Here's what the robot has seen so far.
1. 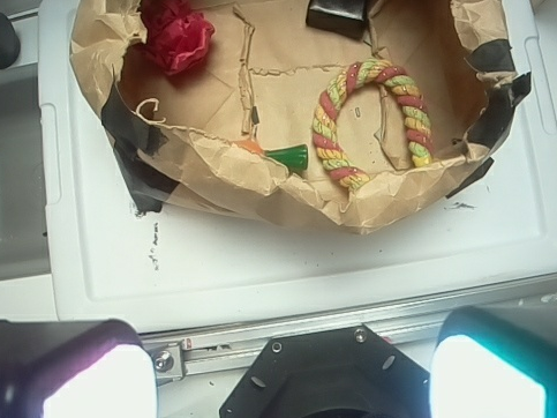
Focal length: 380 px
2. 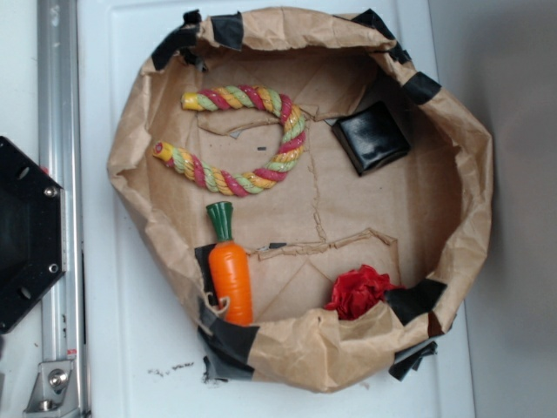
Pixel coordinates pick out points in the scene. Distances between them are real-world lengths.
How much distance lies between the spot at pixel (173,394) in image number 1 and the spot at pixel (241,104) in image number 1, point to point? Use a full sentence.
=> The direct distance between the spot at pixel (173,394) in image number 1 and the spot at pixel (241,104) in image number 1 works out to 228 millimeters.
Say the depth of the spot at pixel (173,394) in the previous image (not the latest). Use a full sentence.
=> By my estimate, the spot at pixel (173,394) in the previous image (not the latest) is 280 millimeters from the camera.
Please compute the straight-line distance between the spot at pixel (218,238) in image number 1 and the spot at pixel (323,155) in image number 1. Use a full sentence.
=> distance from the spot at pixel (218,238) in image number 1 to the spot at pixel (323,155) in image number 1 is roughly 100 millimeters
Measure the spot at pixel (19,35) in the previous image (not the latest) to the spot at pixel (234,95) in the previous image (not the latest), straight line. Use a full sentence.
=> Between the spot at pixel (19,35) in the previous image (not the latest) and the spot at pixel (234,95) in the previous image (not the latest), the distance is 217 millimeters.
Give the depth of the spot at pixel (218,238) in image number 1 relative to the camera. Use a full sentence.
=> The camera is separated from the spot at pixel (218,238) in image number 1 by 286 millimeters.
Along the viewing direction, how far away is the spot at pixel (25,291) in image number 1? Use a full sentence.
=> In camera coordinates, the spot at pixel (25,291) in image number 1 has a depth of 312 millimeters.
